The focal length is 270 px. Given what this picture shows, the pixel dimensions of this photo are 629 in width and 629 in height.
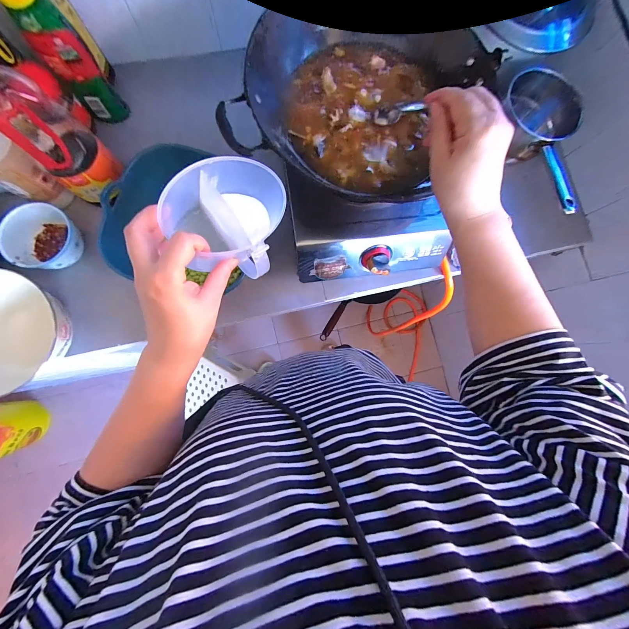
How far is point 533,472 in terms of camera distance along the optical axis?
187 millimetres

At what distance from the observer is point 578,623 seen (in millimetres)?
123

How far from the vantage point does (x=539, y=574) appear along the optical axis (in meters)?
0.14

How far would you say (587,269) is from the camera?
2.029 ft

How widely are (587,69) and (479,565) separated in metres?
0.88

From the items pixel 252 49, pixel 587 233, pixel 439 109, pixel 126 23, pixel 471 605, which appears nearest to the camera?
pixel 471 605

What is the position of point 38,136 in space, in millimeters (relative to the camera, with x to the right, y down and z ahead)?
(-465, -300, 456)

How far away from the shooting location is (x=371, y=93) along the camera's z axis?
1.397 feet

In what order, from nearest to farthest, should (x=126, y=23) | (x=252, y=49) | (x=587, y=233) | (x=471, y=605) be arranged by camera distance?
1. (x=471, y=605)
2. (x=252, y=49)
3. (x=126, y=23)
4. (x=587, y=233)

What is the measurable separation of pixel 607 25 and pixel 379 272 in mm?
641

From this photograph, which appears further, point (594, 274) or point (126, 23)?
point (594, 274)

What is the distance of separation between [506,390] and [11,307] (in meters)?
0.77

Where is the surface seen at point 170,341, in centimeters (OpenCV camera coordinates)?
(-13.3, 2.5, 24.9)

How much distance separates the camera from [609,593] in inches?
5.05

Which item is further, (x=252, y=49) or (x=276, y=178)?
(x=252, y=49)

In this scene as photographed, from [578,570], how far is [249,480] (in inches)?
7.46

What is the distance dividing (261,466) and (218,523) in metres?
0.04

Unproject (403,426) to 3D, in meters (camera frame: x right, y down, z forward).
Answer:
(0.070, 0.088, 0.212)

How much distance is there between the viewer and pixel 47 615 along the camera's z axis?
0.17 meters

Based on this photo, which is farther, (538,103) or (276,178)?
(538,103)

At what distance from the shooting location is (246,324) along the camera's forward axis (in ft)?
4.04

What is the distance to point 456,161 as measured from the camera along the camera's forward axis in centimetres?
26.0

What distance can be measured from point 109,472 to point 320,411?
21.3cm
